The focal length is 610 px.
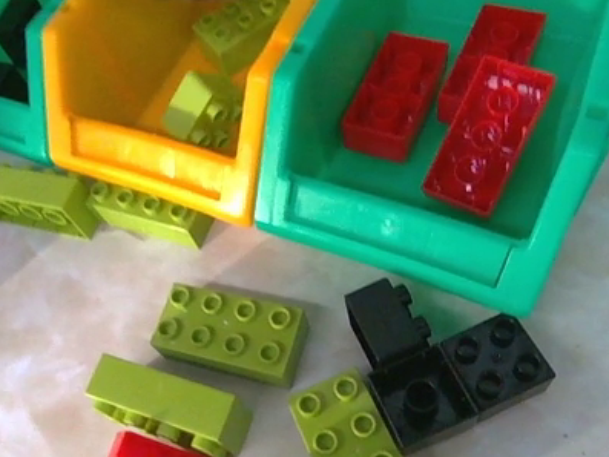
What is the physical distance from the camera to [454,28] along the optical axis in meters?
0.35

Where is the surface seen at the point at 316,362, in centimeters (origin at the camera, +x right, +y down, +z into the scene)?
(0.5, 6.0, 26.6)

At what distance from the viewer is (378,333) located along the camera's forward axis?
23.5 centimetres

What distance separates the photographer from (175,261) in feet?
1.00

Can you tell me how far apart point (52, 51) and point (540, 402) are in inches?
10.52

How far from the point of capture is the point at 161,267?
0.30m

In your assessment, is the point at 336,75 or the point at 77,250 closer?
the point at 336,75

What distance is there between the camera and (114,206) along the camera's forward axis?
305 millimetres

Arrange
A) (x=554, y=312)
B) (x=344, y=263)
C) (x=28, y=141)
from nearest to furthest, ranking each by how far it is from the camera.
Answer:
(x=554, y=312) < (x=344, y=263) < (x=28, y=141)

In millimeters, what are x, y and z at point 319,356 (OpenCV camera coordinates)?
(7, 57, 267)

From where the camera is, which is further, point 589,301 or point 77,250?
point 77,250

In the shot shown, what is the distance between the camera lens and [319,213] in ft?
0.85

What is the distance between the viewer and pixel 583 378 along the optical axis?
0.809ft

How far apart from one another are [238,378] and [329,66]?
0.467ft

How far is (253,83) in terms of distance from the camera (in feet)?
0.82

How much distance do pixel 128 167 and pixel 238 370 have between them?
0.11m

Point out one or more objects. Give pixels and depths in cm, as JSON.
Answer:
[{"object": "teal bin", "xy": [408, 213], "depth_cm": 24.5}]

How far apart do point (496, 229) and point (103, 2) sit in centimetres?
22.0
